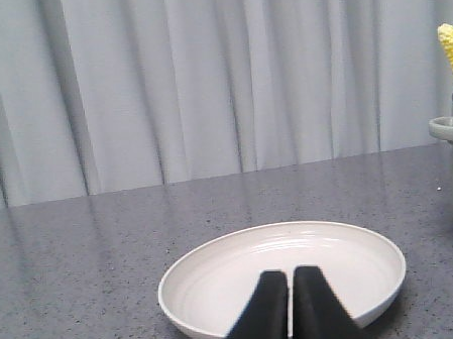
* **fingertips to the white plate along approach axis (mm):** 257
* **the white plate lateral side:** left
